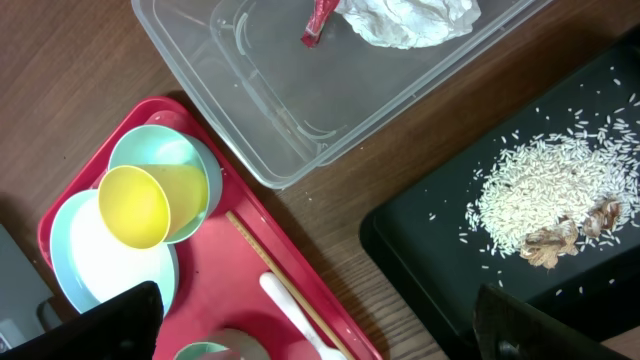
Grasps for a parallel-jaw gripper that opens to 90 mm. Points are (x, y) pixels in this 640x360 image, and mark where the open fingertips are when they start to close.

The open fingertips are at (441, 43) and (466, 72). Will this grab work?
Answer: Yes

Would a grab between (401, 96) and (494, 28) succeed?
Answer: No

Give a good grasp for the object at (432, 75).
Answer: [[435, 49], [457, 77]]

